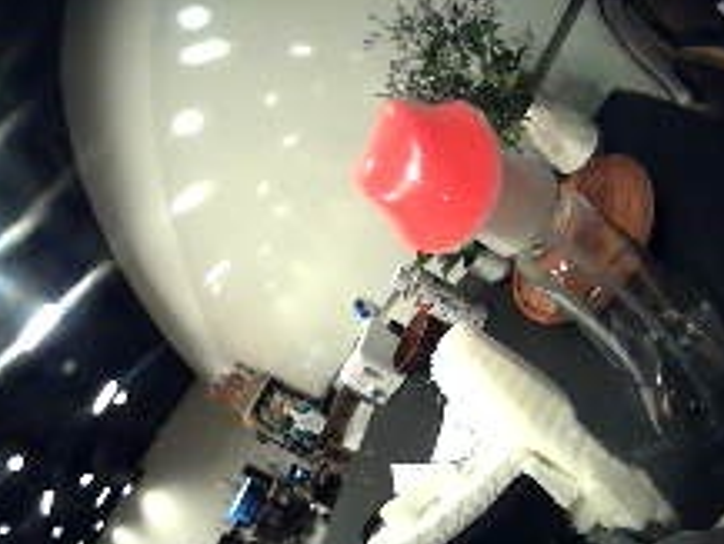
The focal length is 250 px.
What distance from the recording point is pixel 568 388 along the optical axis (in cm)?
22.0

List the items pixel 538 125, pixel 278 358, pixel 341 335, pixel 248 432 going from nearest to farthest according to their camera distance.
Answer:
pixel 538 125, pixel 341 335, pixel 278 358, pixel 248 432

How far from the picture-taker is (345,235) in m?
0.95

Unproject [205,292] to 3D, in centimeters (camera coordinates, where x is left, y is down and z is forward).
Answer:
(118.1, 14.3, 171.7)

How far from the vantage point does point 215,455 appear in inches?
156.35

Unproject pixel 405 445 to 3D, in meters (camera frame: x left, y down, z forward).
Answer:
(-0.103, 0.406, 0.514)

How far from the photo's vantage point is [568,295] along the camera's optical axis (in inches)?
2.62

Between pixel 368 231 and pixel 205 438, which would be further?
pixel 205 438

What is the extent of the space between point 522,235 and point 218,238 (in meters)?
1.45

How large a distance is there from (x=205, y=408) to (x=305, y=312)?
5.38 m

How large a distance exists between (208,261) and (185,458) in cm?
530.5

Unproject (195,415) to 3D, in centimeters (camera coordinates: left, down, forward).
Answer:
(371.8, 316.3, 446.0)

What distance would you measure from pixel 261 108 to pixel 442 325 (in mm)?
863

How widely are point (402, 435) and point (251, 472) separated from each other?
208.82 inches

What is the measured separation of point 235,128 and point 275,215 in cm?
37.8

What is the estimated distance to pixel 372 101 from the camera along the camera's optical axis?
61.4cm

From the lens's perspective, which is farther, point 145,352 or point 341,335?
point 145,352

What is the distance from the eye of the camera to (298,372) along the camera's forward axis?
199.1cm

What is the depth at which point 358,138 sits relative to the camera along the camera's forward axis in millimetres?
701

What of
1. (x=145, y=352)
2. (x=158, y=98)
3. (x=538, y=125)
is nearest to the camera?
(x=538, y=125)

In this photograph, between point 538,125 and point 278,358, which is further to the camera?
point 278,358

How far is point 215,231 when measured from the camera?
1.22 metres

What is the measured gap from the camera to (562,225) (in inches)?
2.43
